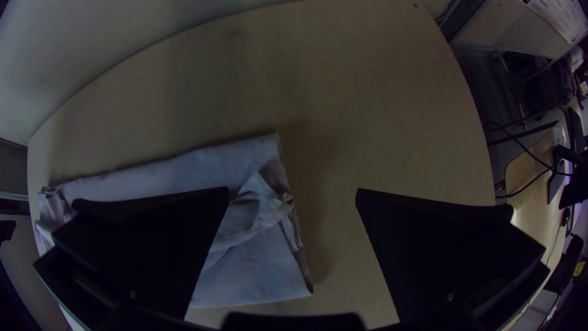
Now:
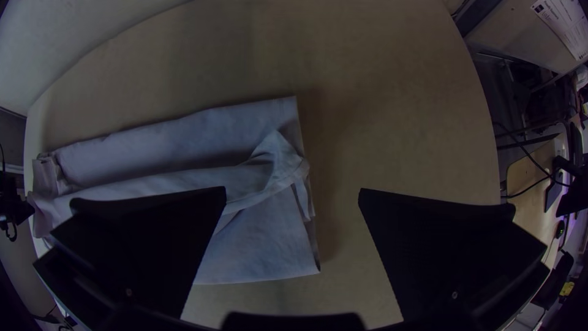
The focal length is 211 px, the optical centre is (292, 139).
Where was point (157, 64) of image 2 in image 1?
[145, 104]
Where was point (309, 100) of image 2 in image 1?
[290, 134]
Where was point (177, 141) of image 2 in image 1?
[171, 180]
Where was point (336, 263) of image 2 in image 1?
[328, 285]
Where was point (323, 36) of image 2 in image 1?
[302, 65]
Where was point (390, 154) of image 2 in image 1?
[375, 179]
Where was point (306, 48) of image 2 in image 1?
[285, 80]
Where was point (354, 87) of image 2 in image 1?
[335, 116]
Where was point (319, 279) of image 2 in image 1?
[314, 299]
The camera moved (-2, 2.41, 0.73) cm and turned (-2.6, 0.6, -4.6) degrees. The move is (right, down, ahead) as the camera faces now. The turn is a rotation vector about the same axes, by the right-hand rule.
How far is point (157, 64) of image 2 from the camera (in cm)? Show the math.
In image 1: (145, 104)
Lens distortion: too large to triangulate
Depth by eye ≈ 22.2 cm
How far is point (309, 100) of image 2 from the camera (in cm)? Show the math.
In image 1: (290, 134)
Lens distortion: small
Corrected for the turn = (290, 134) rotated by (2.6, -0.6, 4.6) degrees = (289, 124)
Shift in y = 124 − 100 = 24 px
Pixels from centre = 124 − 139 = -15 px
Depth = (focal length × move down − pixels from centre × move ahead) / shift = (211 × 2.41 − (-15) × 0.73) / 24 = (508.51 − (-10.95)) / 24 = 519.46 / 24 = 21.6 cm
